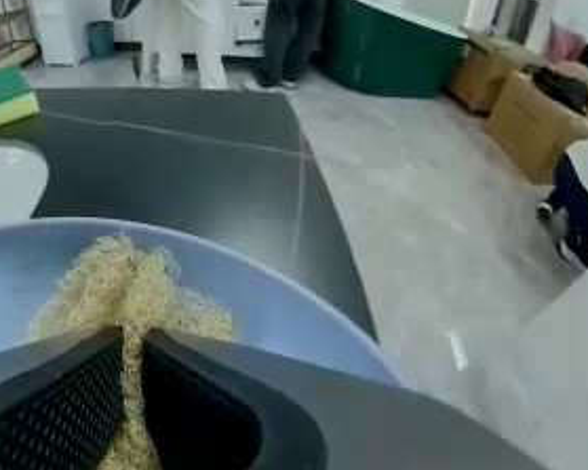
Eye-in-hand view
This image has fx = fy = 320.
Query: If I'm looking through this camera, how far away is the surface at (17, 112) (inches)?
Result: 7.2 inches
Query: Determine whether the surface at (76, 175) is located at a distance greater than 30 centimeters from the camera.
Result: No
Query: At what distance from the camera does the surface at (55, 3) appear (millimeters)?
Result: 1372 millimeters
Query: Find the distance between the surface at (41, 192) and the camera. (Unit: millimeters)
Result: 156 millimeters
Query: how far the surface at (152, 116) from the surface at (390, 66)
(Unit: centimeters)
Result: 224.9 centimeters
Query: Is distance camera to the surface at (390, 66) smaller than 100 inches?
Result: Yes
